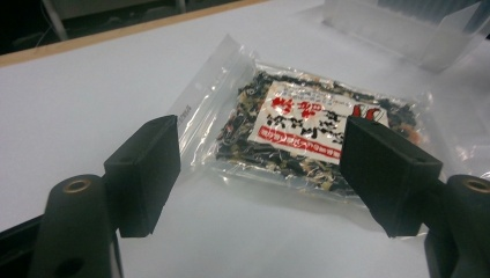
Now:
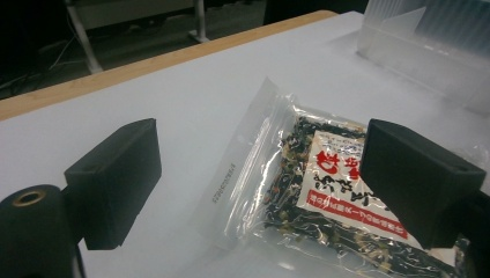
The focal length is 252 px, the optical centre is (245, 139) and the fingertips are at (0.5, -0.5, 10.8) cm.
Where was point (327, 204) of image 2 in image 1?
[277, 137]
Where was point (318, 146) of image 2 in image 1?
[274, 93]
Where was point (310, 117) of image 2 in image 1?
[269, 71]
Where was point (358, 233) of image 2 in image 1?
[305, 160]
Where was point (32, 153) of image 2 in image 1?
out of view
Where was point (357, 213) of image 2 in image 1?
[305, 144]
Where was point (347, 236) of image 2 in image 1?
[293, 163]
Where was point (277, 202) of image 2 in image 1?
[230, 137]
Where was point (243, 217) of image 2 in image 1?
[195, 151]
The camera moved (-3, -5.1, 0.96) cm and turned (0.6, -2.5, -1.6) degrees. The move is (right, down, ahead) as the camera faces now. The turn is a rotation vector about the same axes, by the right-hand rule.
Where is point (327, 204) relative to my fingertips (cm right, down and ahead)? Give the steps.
Match in image 1: (277, 137)
Lens distortion: small
With the camera's turn undone = (277, 137) rotated by (-0.6, 2.5, 1.6) degrees = (288, 141)
Disparity in y = 141 - 204 = -63 px
Pixels from centre = 141 - 139 = 2 px
Depth = (focal length * move down - pixels from centre * move ahead) / disparity = (252 * (-5.1) - 2 * 0.96) / (-63) = (-1285.2 - 1.92) / (-63) = -1287.12 / (-63) = 20.4 cm
Right of the camera = (x - centre x) * depth / focal length = (327 - 245) * 20.4 / 252 = 6.6 cm
Down from the camera = (y - centre y) * depth / focal length = (204 - 139) * 20.4 / 252 = 5.3 cm
From the fingertips = (right, down, depth) - fingertips = (6.6, 5.3, 20.4) - (0.5, -0.5, 10.8) = (6.1, 5.8, 9.6) cm
Between the fingers? no
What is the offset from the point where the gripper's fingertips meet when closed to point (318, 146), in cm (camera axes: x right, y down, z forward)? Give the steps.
Match in image 1: (274, 93)
Lens distortion: small
With the camera's turn undone = (274, 93) rotated by (-0.6, 2.5, 1.6) degrees = (286, 96)
Disparity in y = 96 - 146 = -50 px
Pixels from centre = 96 - 139 = -43 px
Depth = (focal length * move down - pixels from centre * move ahead) / disparity = (252 * (-5.1) - (-43) * 0.96) / (-50) = (-1285.2 - (-41.28)) / (-50) = -1243.92 / (-50) = 24.9 cm
Right of the camera = (x - centre x) * depth / focal length = (318 - 245) * 24.9 / 252 = 7.2 cm
Down from the camera = (y - centre y) * depth / focal length = (146 - 139) * 24.9 / 252 = 0.7 cm
From the fingertips = (right, down, depth) - fingertips = (7.2, 0.7, 24.9) - (0.5, -0.5, 10.8) = (6.7, 1.2, 14.1) cm
Between the fingers? no
